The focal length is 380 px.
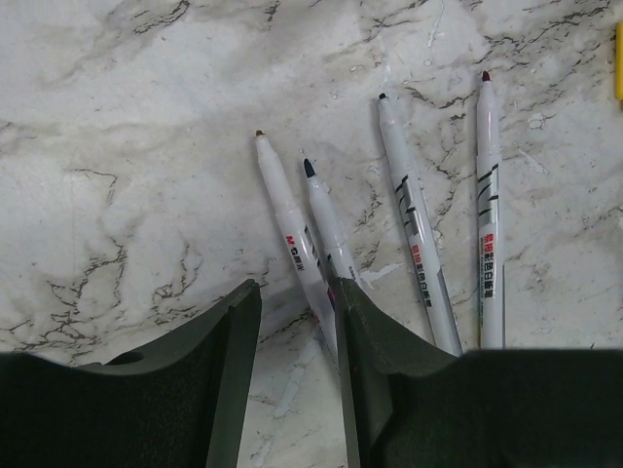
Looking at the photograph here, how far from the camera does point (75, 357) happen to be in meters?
0.148

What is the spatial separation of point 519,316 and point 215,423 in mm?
160

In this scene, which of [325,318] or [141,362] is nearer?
[141,362]

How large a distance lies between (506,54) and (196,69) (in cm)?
12.6

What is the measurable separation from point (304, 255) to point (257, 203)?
28 millimetres

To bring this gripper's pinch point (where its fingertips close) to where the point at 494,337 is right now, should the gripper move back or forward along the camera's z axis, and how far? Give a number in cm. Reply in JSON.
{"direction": "forward", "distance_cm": 2.6}

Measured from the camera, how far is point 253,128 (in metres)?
0.144

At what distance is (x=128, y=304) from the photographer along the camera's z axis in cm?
14.8

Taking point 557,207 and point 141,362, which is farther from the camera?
point 557,207

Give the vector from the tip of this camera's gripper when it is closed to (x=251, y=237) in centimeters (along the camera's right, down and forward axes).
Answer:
(-1.8, -1.9, 0.3)

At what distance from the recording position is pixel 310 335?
16.6cm

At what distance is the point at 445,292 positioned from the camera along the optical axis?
0.165 metres

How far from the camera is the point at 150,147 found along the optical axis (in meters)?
0.139

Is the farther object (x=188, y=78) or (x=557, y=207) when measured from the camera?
(x=557, y=207)

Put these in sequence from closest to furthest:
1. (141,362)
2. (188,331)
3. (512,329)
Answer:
(141,362) < (188,331) < (512,329)

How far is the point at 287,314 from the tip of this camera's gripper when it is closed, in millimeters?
19

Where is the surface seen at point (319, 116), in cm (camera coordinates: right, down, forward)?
(0.2, -4.8, 14.8)

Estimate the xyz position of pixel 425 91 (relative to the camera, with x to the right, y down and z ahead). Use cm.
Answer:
(4.5, -6.0, 15.4)

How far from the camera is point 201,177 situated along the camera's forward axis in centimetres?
14.4

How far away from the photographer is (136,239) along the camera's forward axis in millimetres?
144

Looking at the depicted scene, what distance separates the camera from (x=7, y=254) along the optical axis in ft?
0.448

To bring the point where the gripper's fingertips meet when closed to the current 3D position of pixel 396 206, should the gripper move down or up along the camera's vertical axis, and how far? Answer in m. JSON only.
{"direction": "up", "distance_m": 0.032}

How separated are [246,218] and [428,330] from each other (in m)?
0.098

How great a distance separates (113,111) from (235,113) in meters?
0.042

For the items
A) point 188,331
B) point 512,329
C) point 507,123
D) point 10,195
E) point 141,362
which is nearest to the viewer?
point 141,362

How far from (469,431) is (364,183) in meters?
0.129

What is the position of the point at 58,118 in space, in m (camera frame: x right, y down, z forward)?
(-0.089, -0.042, 0.131)
